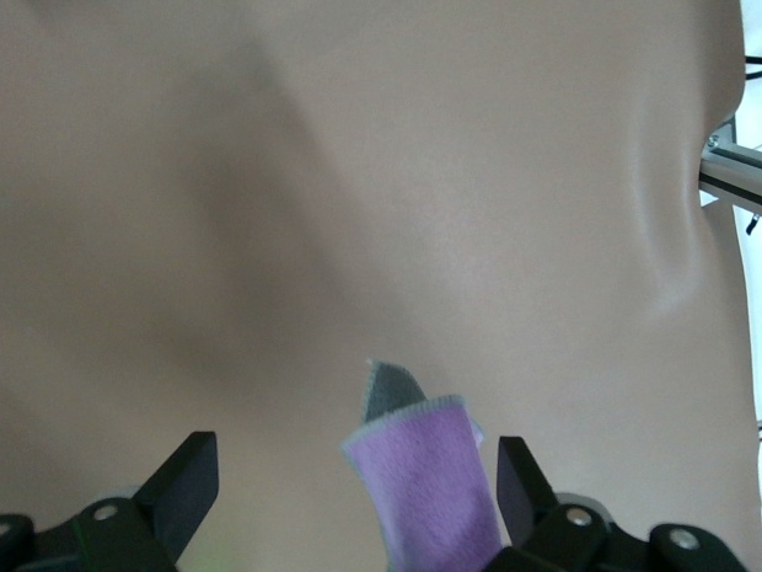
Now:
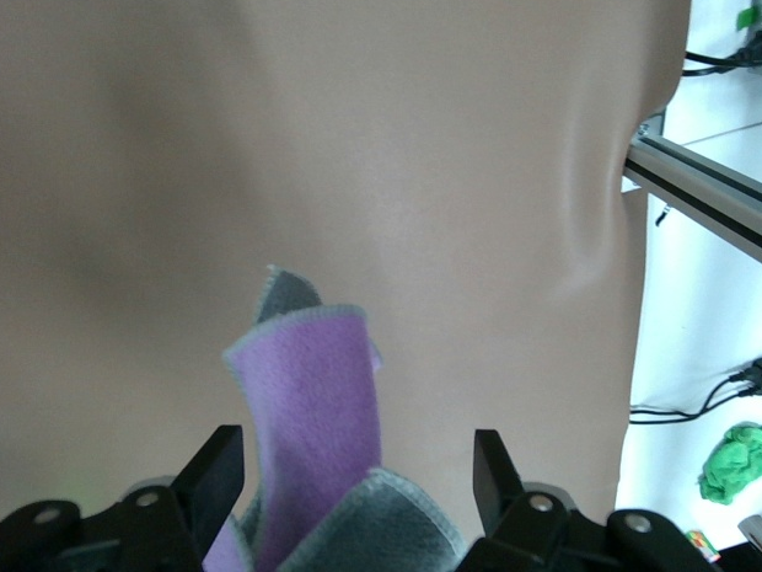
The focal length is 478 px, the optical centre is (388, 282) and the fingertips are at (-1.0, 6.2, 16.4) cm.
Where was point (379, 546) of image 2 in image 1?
out of view
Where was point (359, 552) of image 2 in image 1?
out of view
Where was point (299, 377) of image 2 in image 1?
[414, 469]
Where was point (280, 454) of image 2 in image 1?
[407, 542]
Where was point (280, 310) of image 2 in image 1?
[386, 405]
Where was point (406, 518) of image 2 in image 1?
out of view
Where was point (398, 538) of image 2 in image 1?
out of view
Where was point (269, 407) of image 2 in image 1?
[390, 498]
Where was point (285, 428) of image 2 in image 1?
[408, 518]
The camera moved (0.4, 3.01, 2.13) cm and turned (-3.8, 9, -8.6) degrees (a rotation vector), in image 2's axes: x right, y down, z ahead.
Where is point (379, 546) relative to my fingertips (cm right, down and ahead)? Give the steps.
Match in image 1: out of view, so can't triangulate
Estimated depth ≈ 16.2 cm
Right of the camera ≈ -0.3 cm
Down from the camera ≈ 9.1 cm
From the fingertips = (right, down, depth) − fingertips = (-0.3, 9.1, 16.2) − (-1.0, 6.2, 16.4) = (0.7, 2.9, -0.2) cm
Is that point where the fingertips would close? no
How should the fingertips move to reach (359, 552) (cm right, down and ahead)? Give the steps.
Match in image 1: out of view, so can't triangulate
Estimated depth ≈ 16.1 cm
Right of the camera = (x − centre x) × depth ÷ focal length = (359 − 388) × 16.1 ÷ 478 = -1.0 cm
Down from the camera = (y − centre y) × depth ÷ focal length = (552 − 282) × 16.1 ÷ 478 = 9.1 cm
From the fingertips = (right, down, depth) − fingertips = (-1.0, 9.1, 16.1) − (-1.0, 6.2, 16.4) = (0.0, 2.9, -0.3) cm
Is that point where the fingertips would close? no
